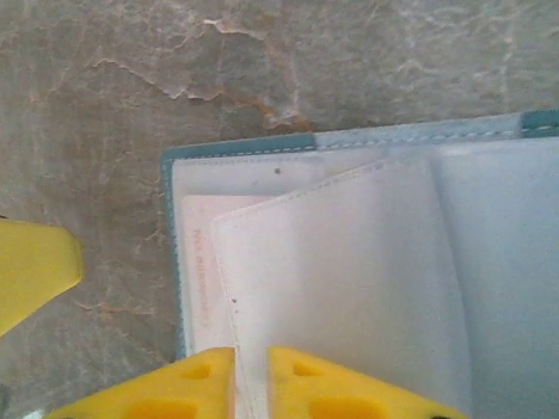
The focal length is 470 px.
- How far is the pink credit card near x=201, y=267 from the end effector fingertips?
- approx. 48 mm
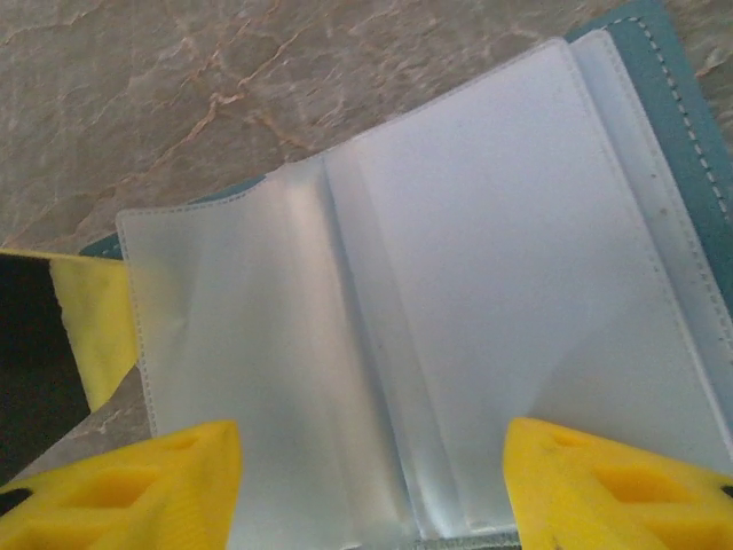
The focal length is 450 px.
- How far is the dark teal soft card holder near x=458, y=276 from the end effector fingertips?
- approx. 40 mm
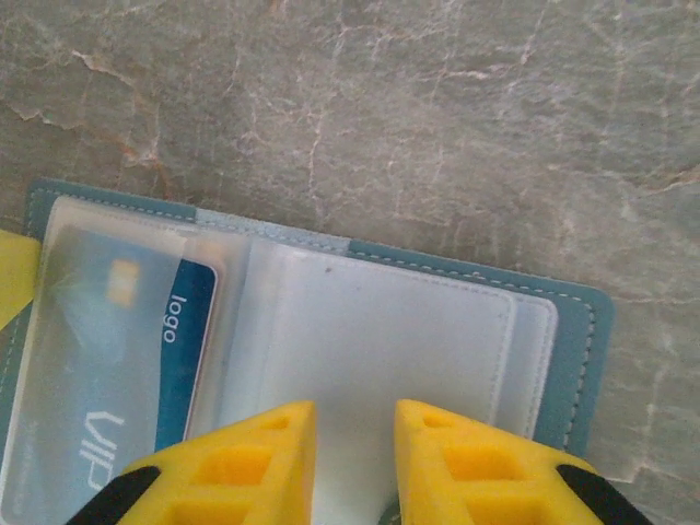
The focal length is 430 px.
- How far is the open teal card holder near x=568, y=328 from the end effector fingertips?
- approx. 50 mm
